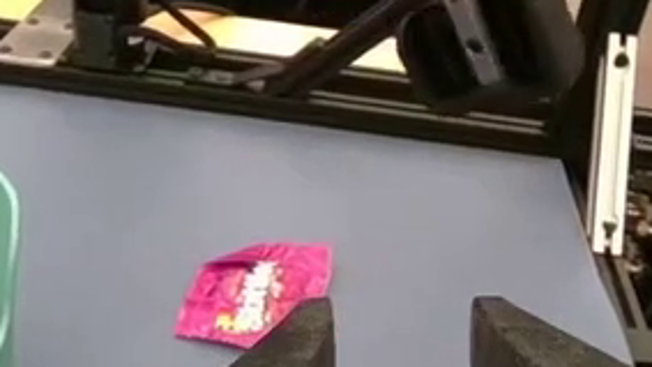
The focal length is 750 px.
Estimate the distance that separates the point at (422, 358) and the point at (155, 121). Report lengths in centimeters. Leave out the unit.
28.0
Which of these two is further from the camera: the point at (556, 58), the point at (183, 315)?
point at (183, 315)
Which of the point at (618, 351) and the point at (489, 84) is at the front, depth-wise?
point at (489, 84)
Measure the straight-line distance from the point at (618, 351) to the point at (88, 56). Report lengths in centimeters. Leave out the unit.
42.5
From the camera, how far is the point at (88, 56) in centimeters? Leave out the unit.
57.3
